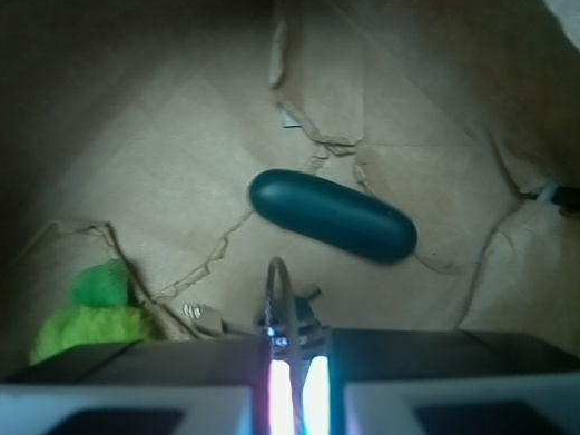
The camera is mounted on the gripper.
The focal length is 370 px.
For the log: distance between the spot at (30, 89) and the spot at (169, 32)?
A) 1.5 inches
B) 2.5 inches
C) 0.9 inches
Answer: B
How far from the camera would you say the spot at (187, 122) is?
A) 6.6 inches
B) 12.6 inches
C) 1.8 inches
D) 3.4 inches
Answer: A
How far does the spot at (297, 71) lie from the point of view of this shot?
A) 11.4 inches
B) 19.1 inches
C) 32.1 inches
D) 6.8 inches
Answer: D
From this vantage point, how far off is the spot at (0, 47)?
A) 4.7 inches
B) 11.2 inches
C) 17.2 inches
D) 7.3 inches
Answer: A
